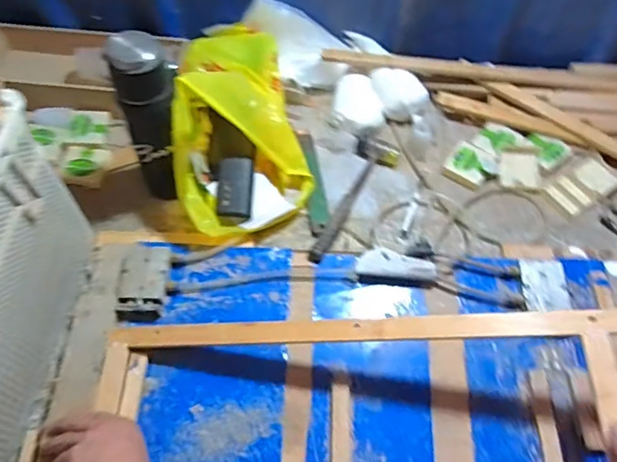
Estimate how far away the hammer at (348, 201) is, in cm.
85.6
